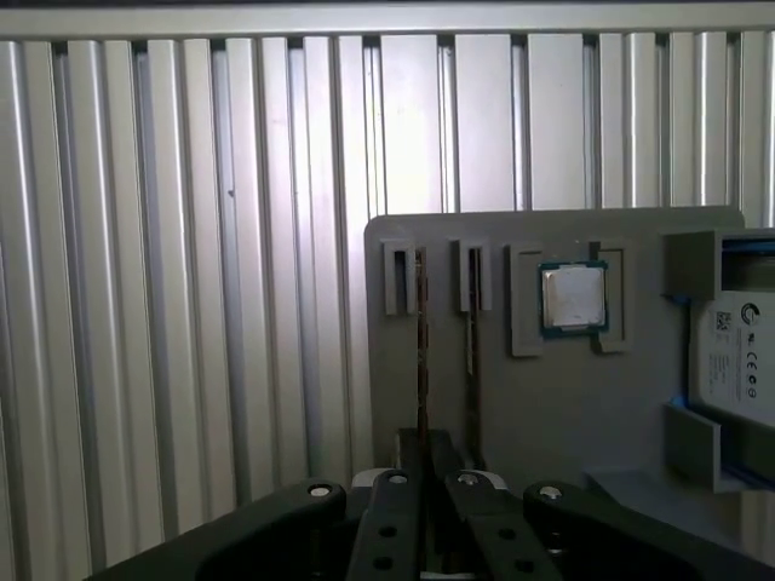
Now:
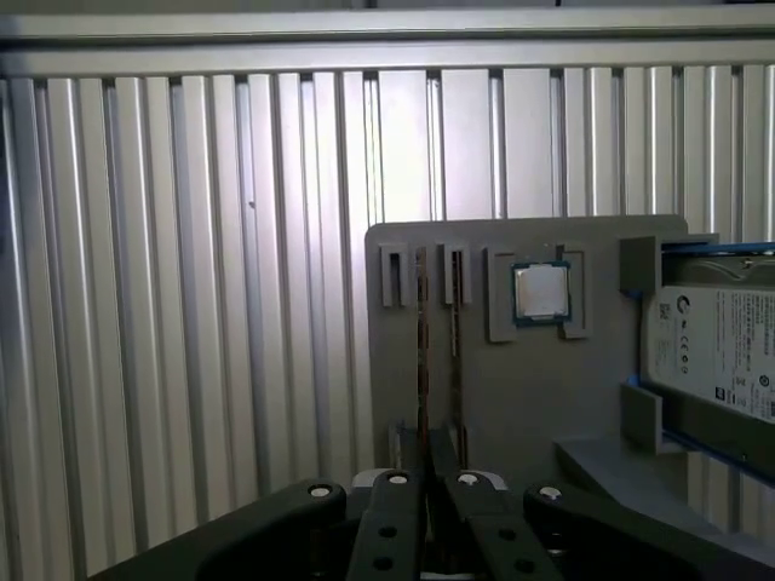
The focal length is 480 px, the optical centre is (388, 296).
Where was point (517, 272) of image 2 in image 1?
[545, 274]
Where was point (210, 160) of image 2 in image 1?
[181, 140]
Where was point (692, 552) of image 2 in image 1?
on the gripper
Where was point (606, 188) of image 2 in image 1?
[647, 175]
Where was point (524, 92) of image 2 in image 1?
[553, 63]
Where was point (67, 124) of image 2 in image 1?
[9, 94]
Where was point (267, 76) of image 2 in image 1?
[248, 41]
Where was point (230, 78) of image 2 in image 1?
[205, 42]
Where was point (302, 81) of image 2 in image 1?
[290, 47]
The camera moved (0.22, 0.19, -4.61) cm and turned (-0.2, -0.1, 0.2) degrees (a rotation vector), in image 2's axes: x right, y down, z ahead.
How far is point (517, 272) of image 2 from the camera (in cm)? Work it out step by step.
In image 1: (545, 274)
Lens distortion: small
With the camera's turn undone = (545, 274) rotated by (0.2, 0.1, -0.2) degrees = (546, 272)
Shift in x = 546 − 517 = 29 px
Pixels from centre = 546 − 388 = 158 px
Depth = (focal length × move right − pixels from centre × move ahead) ÷ shift = (480 × 0.22 − 158 × (-4.61)) ÷ 29 = (105.6 − (-728.38)) ÷ 29 = 833.98 ÷ 29 = 28.8 cm
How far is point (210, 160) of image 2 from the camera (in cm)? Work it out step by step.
In image 1: (181, 140)
Lens distortion: small
With the camera's turn undone = (181, 140) rotated by (0.2, 0.1, -0.2) degrees = (181, 139)
Shift in x = 181 − 210 = -29 px
Pixels from centre = 181 − 388 = -207 px
Depth = (focal length × move right − pixels from centre × move ahead) ÷ shift = (480 × 0.22 − (-207) × (-4.61)) ÷ (-29) = (105.6 − 954.27) ÷ (-29) = -848.67 ÷ (-29) = 29.3 cm
